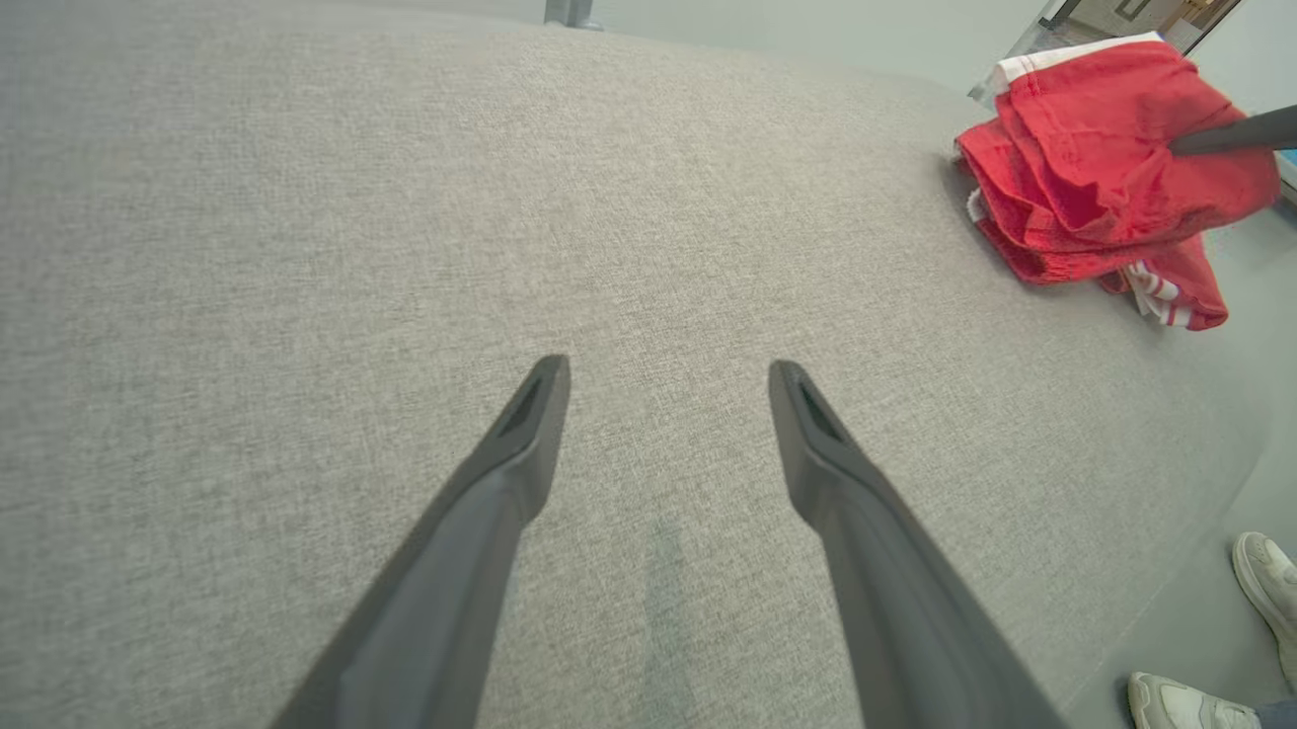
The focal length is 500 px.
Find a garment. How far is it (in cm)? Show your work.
Pixel: (1094, 172)
Edges: (1070, 280), (1168, 43)
Size in the image = sqrt((1168 - 1070)^2 + (280 - 43)^2) = 256 px
Real size: about 15.1 cm
Depth = focal length * real size / size in the image = 500 * 15.1 / 256 = 29.5 cm
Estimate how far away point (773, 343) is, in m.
0.202
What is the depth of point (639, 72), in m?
0.311
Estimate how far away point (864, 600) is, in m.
0.063
